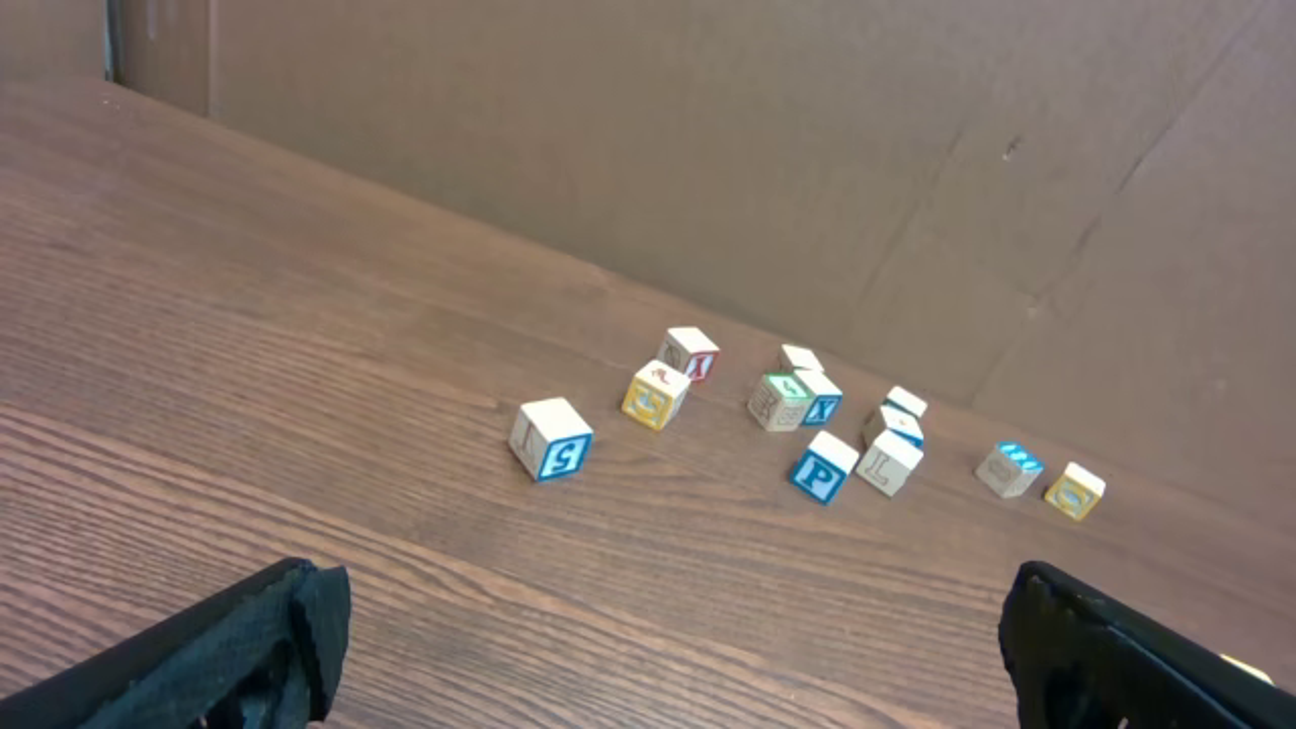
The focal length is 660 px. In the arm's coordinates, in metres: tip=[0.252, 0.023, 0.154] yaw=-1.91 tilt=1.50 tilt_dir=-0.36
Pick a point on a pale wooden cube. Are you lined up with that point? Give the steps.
Pale wooden cube: pixel (551, 438)
Going straight down, the gripper lands: below the picture
Gap right in the picture ≈ -0.003 m
Gap up in the picture ≈ 0.210 m
Picture right, in the arm's axes = (cos(yaw), sin(yaw)) = (cos(-1.91), sin(-1.91)) = (-0.333, -0.943)
Picture up, in the arm's axes = (-sin(yaw), cos(yaw)) = (0.943, -0.333)
Move = gap right * picture right + gap up * picture up = -0.003 * (-0.333, -0.943) + 0.210 * (0.943, -0.333) = (0.199, -0.067) m
Target = tip + move = (0.252, 0.023) + (0.199, -0.067) = (0.451, -0.044) m
Length of the move = sqrt(0.199^2 + (-0.067)^2) = 0.210 m
Lined up (within 0.02 m)? 0.210 >= 0.02, so no
